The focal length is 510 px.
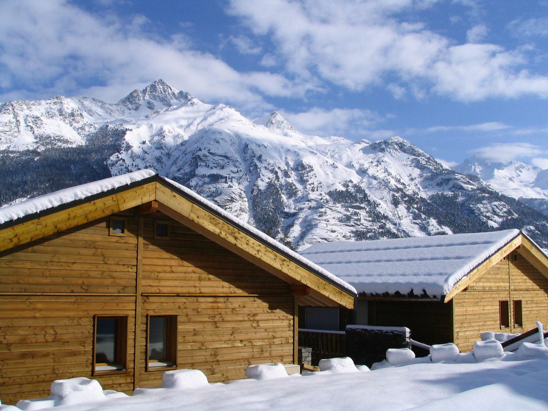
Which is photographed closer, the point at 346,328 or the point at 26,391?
the point at 26,391

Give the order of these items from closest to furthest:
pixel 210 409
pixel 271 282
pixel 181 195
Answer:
1. pixel 210 409
2. pixel 181 195
3. pixel 271 282

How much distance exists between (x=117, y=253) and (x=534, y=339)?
777 centimetres

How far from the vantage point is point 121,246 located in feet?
30.2

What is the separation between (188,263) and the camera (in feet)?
32.7

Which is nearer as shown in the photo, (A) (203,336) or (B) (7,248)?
(B) (7,248)

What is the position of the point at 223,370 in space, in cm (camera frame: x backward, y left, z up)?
(-1020, 101, -330)

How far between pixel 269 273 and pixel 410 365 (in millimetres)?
3695

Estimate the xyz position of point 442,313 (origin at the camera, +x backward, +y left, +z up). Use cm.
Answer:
(-1552, -512, -329)

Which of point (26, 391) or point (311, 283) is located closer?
point (26, 391)

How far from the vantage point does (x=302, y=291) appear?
1115 centimetres

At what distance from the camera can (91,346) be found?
8695 mm

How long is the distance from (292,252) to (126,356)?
3.77 metres

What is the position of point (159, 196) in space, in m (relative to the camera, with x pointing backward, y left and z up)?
(-9.08, 2.04, 0.15)

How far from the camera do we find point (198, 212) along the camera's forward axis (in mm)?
9523

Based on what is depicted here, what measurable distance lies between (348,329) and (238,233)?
6.90 meters

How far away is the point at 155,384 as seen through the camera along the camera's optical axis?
9.33 metres

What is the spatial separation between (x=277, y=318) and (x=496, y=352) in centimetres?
449

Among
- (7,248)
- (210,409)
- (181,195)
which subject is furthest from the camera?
(181,195)

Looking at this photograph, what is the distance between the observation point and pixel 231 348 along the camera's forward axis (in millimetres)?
10352

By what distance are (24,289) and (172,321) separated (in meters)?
2.80

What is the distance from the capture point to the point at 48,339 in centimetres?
827

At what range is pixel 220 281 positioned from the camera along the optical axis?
33.9ft
